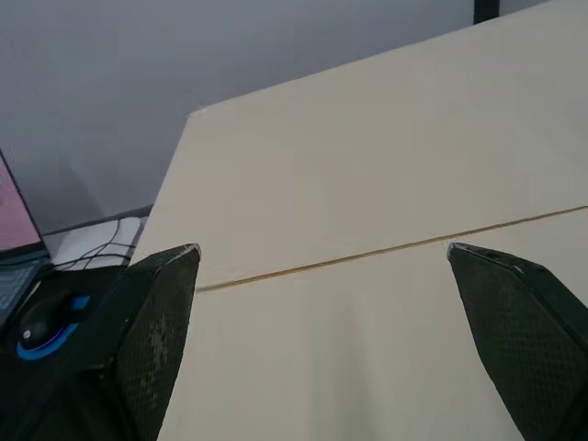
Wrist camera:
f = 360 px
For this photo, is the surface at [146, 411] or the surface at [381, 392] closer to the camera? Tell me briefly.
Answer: the surface at [146, 411]
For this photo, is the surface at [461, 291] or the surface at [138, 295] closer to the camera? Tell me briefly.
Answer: the surface at [138, 295]
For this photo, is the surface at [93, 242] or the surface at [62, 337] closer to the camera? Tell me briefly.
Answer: the surface at [62, 337]
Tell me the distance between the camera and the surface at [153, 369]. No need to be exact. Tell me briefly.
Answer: That's 7 centimetres.
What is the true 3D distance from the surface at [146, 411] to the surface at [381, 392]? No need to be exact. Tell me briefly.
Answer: They're about 17 centimetres apart.
